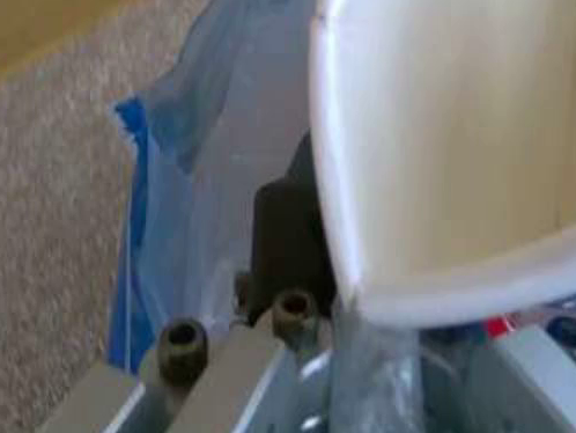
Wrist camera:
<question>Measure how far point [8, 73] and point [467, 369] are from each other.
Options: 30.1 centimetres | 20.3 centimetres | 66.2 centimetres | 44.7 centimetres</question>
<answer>30.1 centimetres</answer>
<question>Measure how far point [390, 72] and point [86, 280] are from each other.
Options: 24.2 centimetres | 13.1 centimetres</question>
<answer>24.2 centimetres</answer>
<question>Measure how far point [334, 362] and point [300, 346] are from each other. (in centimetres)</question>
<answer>0.7 centimetres</answer>
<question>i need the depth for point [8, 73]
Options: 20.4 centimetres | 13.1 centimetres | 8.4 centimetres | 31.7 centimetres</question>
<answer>31.7 centimetres</answer>
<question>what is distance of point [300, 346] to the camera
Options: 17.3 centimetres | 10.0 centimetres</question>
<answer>10.0 centimetres</answer>
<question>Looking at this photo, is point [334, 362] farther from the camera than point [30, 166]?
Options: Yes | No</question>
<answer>No</answer>
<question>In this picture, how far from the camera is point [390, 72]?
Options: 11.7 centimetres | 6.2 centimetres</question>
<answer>11.7 centimetres</answer>
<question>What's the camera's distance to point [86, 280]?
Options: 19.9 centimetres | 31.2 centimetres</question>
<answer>31.2 centimetres</answer>
